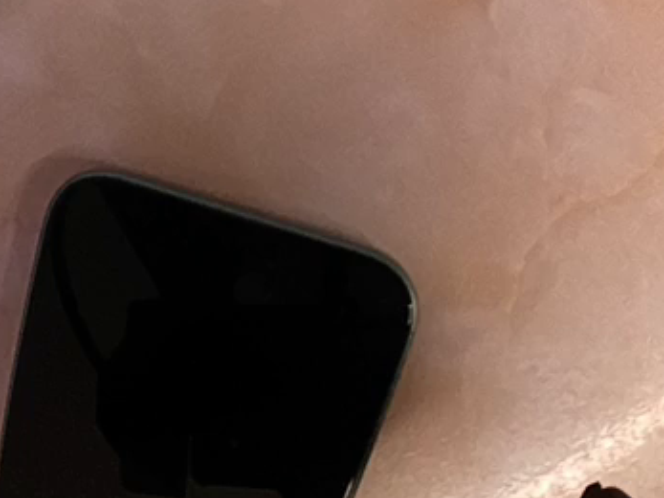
**Question:** I'd like the distance from the camera to the point at 613,263.
[a] 0.06 m [b] 0.13 m
**Answer:** b

**Question:** What depth would a depth sensor at the camera report for the point at 613,269?
[a] 0.13 m [b] 0.25 m [c] 0.49 m [d] 0.07 m
**Answer:** a

**Question:** Range to the point at 64,483?
[a] 0.08 m [b] 0.13 m
**Answer:** b

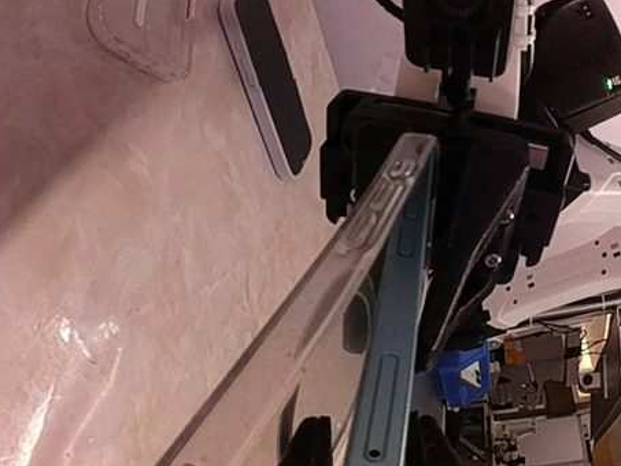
**Question:** I'd like the distance from the camera to the point at 420,147.
[a] 0.14 m [b] 0.08 m [c] 0.23 m
**Answer:** a

**Question:** What depth would a depth sensor at the camera report for the point at 19,119?
[a] 0.28 m [b] 0.16 m
**Answer:** b

**Question:** Range to the point at 492,442?
[a] 3.20 m [b] 2.16 m [c] 4.74 m [d] 7.02 m
**Answer:** a

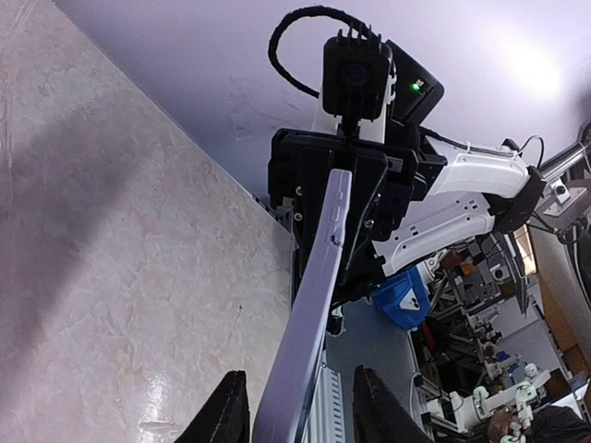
**Question:** I'd like the distance from the camera to the point at 119,209.
[a] 0.13 m [b] 0.20 m [c] 0.08 m [d] 0.32 m
**Answer:** d

**Question:** What depth would a depth sensor at the camera report for the point at 344,98?
[a] 0.03 m [b] 0.06 m [c] 0.17 m [d] 0.10 m
**Answer:** c

**Question:** Range to the point at 401,258?
[a] 0.49 m [b] 0.18 m [c] 0.11 m [d] 0.30 m
**Answer:** a

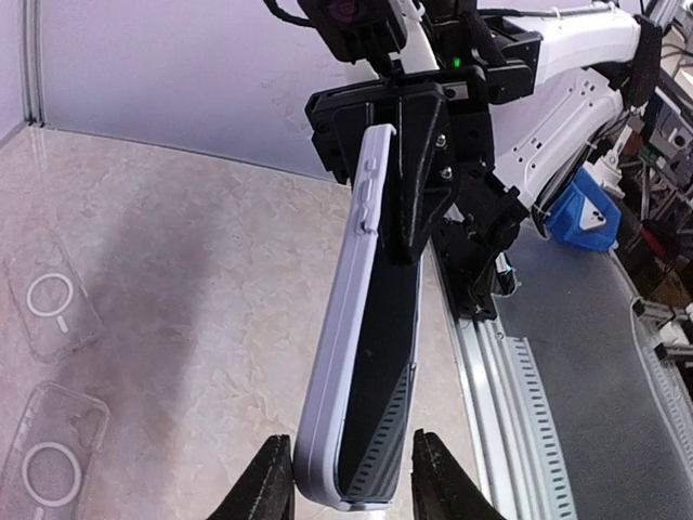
**Question:** I'd like the distance from the camera to the point at 548,134.
[a] 0.25 m [b] 0.39 m
**Answer:** b

**Question:** What depth would a depth sensor at the camera report for the point at 109,491?
[a] 0.22 m [b] 0.43 m
**Answer:** a

**Question:** Range to the point at 666,299?
[a] 1.44 m [b] 2.24 m
**Answer:** b

